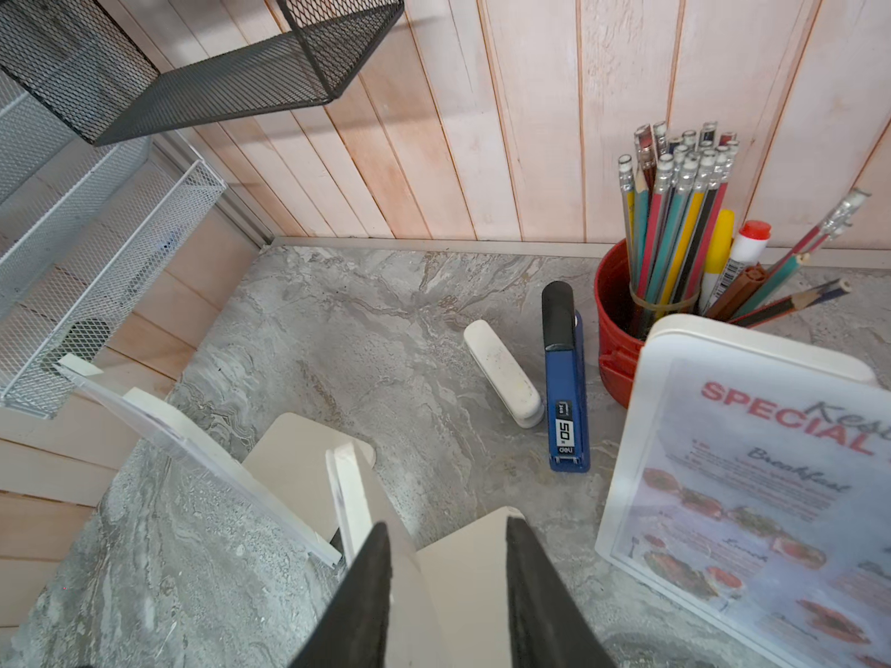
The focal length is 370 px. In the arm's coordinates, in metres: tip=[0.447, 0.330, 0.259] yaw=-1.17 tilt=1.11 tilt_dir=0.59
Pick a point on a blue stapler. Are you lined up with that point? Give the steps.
Blue stapler: pixel (566, 405)
Spot straight below the gripper: (566, 589)
Error right in the image ≈ 0.023 m
Error up in the image ≈ 0.116 m
Image right, in the arm's axes = (cos(yaw), sin(yaw)) = (cos(-1.17), sin(-1.17)) = (0.390, -0.921)
Image up, in the arm's axes = (-sin(yaw), cos(yaw)) = (0.921, 0.390)
Move = error right * image right + error up * image up = 0.023 * (0.390, -0.921) + 0.116 * (0.921, 0.390) = (0.116, 0.024) m
New position = tip + move = (0.447, 0.330) + (0.116, 0.024) = (0.563, 0.354) m
Distance to move = sqrt(0.116^2 + 0.024^2) = 0.118 m
Lined up (within 0.02 m)? 0.118 >= 0.02, so no
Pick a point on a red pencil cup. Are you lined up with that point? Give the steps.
Red pencil cup: pixel (612, 347)
Spot straight below the gripper: (566, 589)
Error right in the image ≈ 0.064 m
Error up in the image ≈ 0.134 m
Image right, in the arm's axes = (cos(yaw), sin(yaw)) = (cos(-1.17), sin(-1.17)) = (0.390, -0.921)
Image up, in the arm's axes = (-sin(yaw), cos(yaw)) = (0.921, 0.390)
Move = error right * image right + error up * image up = 0.064 * (0.390, -0.921) + 0.134 * (0.921, 0.390) = (0.148, -0.007) m
New position = tip + move = (0.447, 0.330) + (0.148, -0.007) = (0.595, 0.323) m
Distance to move = sqrt(0.148^2 + (-0.007)^2) = 0.148 m
Lined up (within 0.02 m)? 0.148 >= 0.02, so no
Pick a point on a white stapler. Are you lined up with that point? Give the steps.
White stapler: pixel (503, 375)
Spot straight below the gripper: (566, 589)
Error right in the image ≈ -0.027 m
Error up in the image ≈ 0.152 m
Image right, in the arm's axes = (cos(yaw), sin(yaw)) = (cos(-1.17), sin(-1.17)) = (0.390, -0.921)
Image up, in the arm's axes = (-sin(yaw), cos(yaw)) = (0.921, 0.390)
Move = error right * image right + error up * image up = -0.027 * (0.390, -0.921) + 0.152 * (0.921, 0.390) = (0.129, 0.084) m
New position = tip + move = (0.447, 0.330) + (0.129, 0.084) = (0.576, 0.414) m
Distance to move = sqrt(0.129^2 + 0.084^2) = 0.154 m
Lined up (within 0.02 m)? 0.154 >= 0.02, so no
